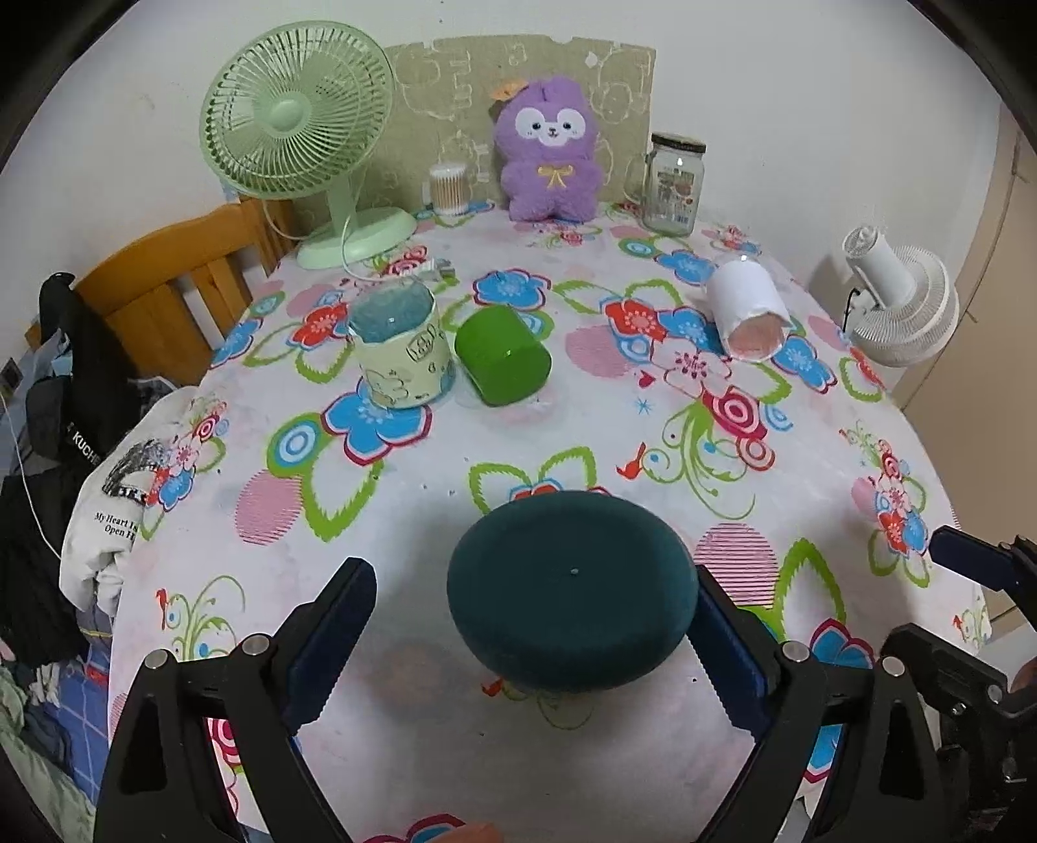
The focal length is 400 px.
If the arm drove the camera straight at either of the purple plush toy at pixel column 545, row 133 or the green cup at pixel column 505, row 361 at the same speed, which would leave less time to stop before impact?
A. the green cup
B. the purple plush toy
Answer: A.
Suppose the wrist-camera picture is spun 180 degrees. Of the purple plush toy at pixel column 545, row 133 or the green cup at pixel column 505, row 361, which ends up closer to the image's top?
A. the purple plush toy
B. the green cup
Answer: B.
